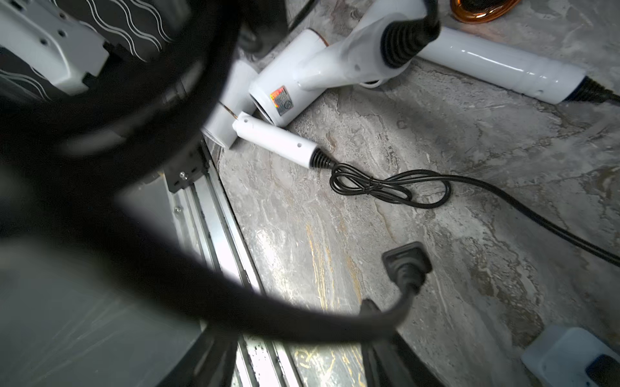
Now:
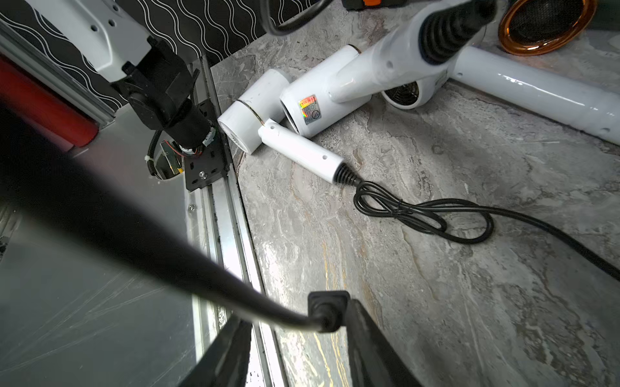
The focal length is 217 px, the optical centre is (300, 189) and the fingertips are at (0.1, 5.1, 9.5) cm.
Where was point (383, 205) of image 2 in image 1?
[357, 183]
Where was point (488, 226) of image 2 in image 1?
[447, 190]
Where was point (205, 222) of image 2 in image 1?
[193, 221]
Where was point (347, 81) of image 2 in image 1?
[315, 72]
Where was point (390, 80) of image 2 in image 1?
[358, 78]
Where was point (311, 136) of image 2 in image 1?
[285, 125]
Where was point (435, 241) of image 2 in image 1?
[403, 209]
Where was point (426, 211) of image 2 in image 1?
[393, 185]
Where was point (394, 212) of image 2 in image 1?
[366, 189]
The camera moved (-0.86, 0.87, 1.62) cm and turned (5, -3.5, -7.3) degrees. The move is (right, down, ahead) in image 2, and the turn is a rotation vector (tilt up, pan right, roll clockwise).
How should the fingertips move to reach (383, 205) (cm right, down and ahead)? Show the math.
In image 1: (357, 183)
Lens distortion: small, but non-square pixels can throw off triangulation
Depth by eye: about 23.2 cm
Right of the camera = (x - centre x) * depth / focal length = (383 - 300) * 23.2 / 217 = 8.9 cm
Down from the camera = (y - centre y) * depth / focal length = (205 - 189) * 23.2 / 217 = 1.7 cm
From the fingertips = (right, down, depth) - fingertips = (8.9, 1.7, 23.2) - (0.1, 5.1, 9.5) = (8.8, -3.4, 13.7) cm
If I closed now, would that point be between the fingertips? no
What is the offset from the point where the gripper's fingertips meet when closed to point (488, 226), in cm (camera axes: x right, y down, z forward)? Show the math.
In image 1: (447, 190)
Lens distortion: small
With the camera's turn undone = (447, 190) rotated by (-5, 3.5, 7.3) degrees = (466, 230)
Shift in x = 466 - 488 = -22 px
Pixels from centre = 466 - 300 = 166 px
Depth = (focal length * move right - pixels from centre * move ahead) / shift = (217 * (-0.86) - 166 * 1.62) / (-22) = (-186.62 - 268.92) / (-22) = -455.54 / (-22) = 20.7 cm
Right of the camera: about 18.0 cm
Down from the camera: about 3.3 cm
From the fingertips = (right, down, depth) - fingertips = (18.0, 3.3, 20.7) - (0.1, 5.1, 9.5) = (17.9, -1.8, 11.2) cm
If I closed now, would that point be between the fingertips? no
